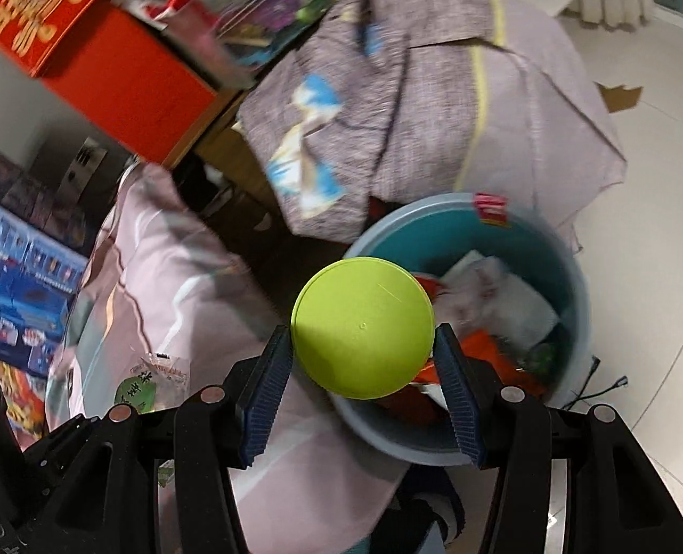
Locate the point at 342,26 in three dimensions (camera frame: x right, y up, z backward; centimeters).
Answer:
(-0.3, 27.3, -28.4)

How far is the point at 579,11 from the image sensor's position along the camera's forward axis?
2.076 feet

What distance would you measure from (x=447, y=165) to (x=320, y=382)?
0.264m

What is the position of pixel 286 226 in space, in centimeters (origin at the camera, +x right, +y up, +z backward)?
(-13.2, 11.9, -77.8)

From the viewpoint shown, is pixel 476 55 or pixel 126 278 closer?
pixel 476 55

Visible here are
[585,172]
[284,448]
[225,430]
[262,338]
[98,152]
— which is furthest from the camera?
[98,152]

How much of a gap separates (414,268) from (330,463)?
212mm

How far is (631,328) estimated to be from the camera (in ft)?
1.446

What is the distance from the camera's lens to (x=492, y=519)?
4.4 cm

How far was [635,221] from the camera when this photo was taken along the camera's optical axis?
48.5 centimetres

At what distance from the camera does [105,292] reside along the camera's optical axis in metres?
0.502

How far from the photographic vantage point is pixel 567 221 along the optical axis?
50.4 cm

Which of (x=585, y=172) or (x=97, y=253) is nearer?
(x=585, y=172)

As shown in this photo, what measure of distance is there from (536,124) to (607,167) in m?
0.238

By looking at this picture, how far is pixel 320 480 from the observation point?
0.638 ft

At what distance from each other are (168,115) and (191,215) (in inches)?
11.43

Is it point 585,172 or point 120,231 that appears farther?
point 120,231

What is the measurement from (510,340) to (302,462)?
0.191 m

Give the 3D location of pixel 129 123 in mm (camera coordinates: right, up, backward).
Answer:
(-423, 287, -493)

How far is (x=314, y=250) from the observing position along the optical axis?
86.8 centimetres

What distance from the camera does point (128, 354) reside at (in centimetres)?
39.4

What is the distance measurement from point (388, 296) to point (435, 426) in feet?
0.747

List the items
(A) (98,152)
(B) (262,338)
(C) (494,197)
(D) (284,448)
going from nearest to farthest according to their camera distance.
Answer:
(D) (284,448)
(C) (494,197)
(B) (262,338)
(A) (98,152)
